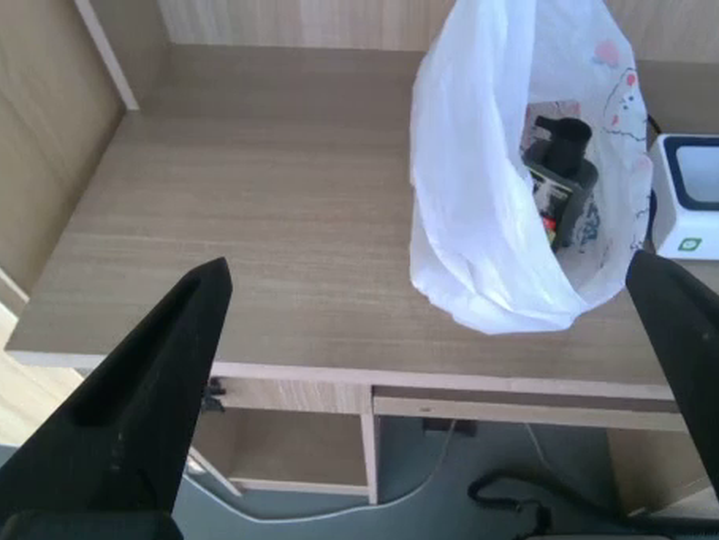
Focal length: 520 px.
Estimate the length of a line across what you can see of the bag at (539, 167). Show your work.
True size ≈ 21.3 cm
Edge pixels: (410, 167), (653, 167)
Apparent size = 653 − 410 = 243 px
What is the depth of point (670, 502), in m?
0.853
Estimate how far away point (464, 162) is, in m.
0.384
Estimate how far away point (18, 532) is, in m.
0.064
